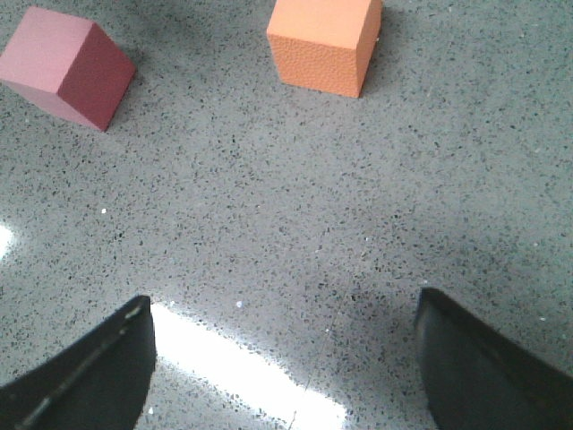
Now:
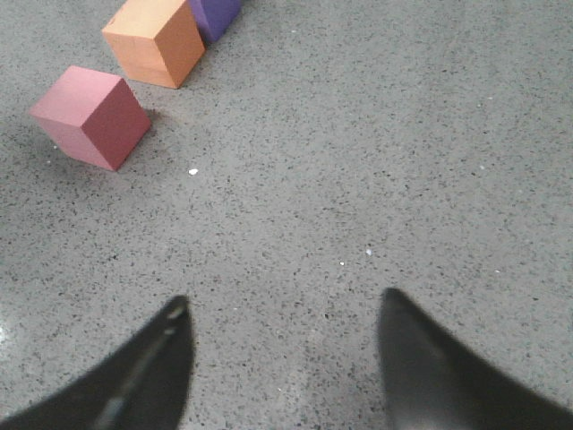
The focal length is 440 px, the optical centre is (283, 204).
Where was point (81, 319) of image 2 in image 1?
[97, 305]
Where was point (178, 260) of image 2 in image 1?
[189, 237]
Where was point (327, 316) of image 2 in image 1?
[353, 298]
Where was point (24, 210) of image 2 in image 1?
[12, 182]
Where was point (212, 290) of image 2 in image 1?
[230, 271]
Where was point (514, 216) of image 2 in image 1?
[558, 178]
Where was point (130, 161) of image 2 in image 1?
[119, 118]
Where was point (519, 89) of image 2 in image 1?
[572, 10]
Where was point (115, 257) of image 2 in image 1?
[122, 235]
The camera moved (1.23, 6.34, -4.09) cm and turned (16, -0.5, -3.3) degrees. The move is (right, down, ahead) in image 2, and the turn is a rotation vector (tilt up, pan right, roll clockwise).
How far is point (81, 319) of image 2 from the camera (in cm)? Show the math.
Same point in image 1: (97, 305)
Lens distortion: small
With the camera's turn undone = (97, 305) rotated by (-16, 0.5, 3.3) degrees = (72, 434)
Disparity in y = 434 - 319 = 115 px
Pixels from centre = 434 - 204 = 230 px
Depth = (focal length * move down - pixels from centre * move ahead) / disparity = (440 * 6.34 - 230 * (-4.09)) / 115 = (2789.6 - (-940.7)) / 115 = 3730.3 / 115 = 32.4 cm
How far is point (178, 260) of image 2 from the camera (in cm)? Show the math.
Same point in image 1: (189, 237)
Lens distortion: small
With the camera's turn undone = (189, 237) rotated by (-16, 0.5, 3.3) degrees = (182, 361)
Disparity in y = 361 - 260 = 101 px
Pixels from centre = 361 - 204 = 157 px
Depth = (focal length * move down - pixels from centre * move ahead) / disparity = (440 * 6.34 - 157 * (-4.09)) / 101 = (2789.6 - (-642.13)) / 101 = 3431.73 / 101 = 34.0 cm
